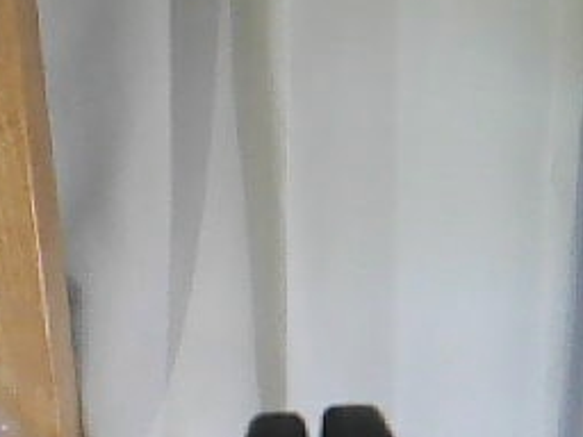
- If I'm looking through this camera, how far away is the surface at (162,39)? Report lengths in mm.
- 853 mm
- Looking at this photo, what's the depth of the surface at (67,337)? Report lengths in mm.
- 872 mm
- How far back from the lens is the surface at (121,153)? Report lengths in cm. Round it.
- 88 cm
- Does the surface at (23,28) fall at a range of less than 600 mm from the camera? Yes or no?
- no
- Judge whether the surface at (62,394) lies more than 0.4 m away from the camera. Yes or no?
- yes
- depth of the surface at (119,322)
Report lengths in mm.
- 912 mm
